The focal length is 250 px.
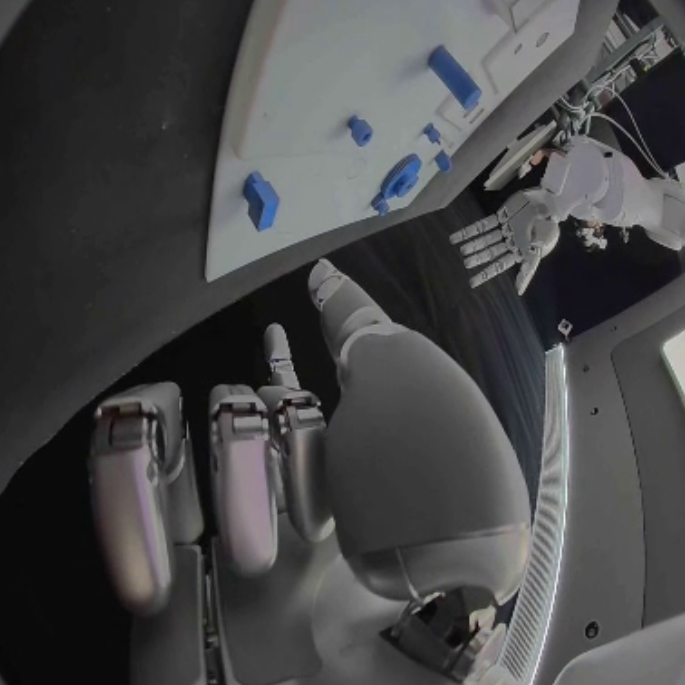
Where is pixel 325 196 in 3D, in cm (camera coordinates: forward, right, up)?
(23.0, -1.7, 11.8)

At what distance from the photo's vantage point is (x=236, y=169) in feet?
0.412

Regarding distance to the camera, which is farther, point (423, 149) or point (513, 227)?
point (513, 227)

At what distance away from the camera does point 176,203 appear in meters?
0.113

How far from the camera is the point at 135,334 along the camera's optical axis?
161 millimetres

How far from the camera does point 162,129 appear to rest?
7.5 centimetres

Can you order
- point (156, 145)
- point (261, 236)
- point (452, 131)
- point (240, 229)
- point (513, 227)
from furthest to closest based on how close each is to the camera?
point (513, 227) > point (452, 131) > point (261, 236) > point (240, 229) > point (156, 145)

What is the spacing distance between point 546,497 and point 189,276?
5.923ft

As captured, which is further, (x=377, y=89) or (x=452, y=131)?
(x=452, y=131)

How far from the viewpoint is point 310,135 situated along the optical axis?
130 millimetres

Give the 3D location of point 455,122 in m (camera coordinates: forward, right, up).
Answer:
(0.237, 0.138, 0.217)

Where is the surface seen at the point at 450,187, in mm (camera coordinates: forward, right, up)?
(560, 280, 326)

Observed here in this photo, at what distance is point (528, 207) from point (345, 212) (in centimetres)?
30.8

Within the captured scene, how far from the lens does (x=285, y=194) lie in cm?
18.3

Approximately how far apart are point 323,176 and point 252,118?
11.5 centimetres

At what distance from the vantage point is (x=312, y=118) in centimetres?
11.9

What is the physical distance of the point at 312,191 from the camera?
0.677ft

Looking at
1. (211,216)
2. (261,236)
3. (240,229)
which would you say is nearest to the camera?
(211,216)

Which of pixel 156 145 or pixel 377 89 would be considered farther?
pixel 377 89

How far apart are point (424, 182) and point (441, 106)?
20.5 centimetres

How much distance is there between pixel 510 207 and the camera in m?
0.337

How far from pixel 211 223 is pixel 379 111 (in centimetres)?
13.8
